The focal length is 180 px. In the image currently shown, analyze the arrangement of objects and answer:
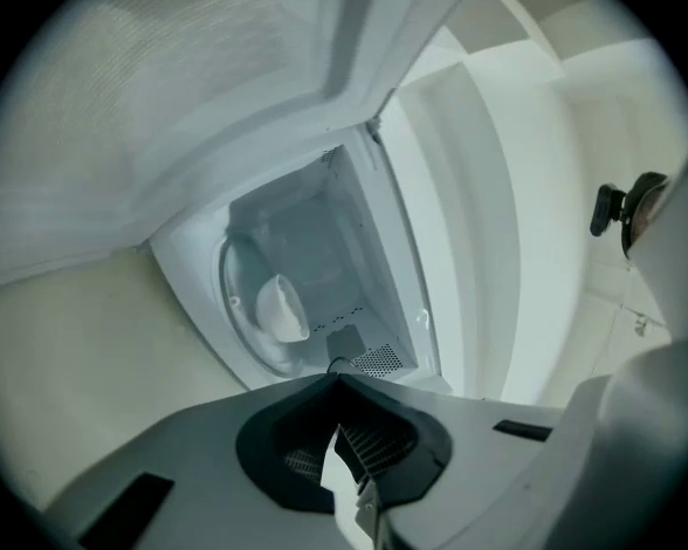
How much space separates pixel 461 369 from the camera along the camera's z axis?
737 mm

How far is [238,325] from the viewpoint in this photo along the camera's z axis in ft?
0.559

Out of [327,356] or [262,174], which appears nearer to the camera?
[262,174]

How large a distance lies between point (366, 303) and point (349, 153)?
0.343m

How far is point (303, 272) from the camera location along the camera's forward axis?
404 mm

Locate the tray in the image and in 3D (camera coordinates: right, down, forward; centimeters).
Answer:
(240, 324), at (-11.5, 5.4, 17.5)

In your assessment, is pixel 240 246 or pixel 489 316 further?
pixel 489 316

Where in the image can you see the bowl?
(280, 309)

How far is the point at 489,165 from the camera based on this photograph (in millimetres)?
377

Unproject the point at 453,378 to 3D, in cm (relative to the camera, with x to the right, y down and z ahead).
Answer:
(56.5, 53.0, 74.0)

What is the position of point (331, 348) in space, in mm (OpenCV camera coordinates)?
(-24, 145, 331)

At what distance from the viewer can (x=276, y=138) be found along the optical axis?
96 millimetres

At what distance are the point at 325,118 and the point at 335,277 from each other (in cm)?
34.5

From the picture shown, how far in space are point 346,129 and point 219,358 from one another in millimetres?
266

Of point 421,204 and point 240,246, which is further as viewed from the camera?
point 421,204

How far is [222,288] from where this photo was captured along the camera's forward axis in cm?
17.2

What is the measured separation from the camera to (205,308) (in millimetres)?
148

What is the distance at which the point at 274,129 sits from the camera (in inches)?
3.42

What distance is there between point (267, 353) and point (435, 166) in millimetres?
618
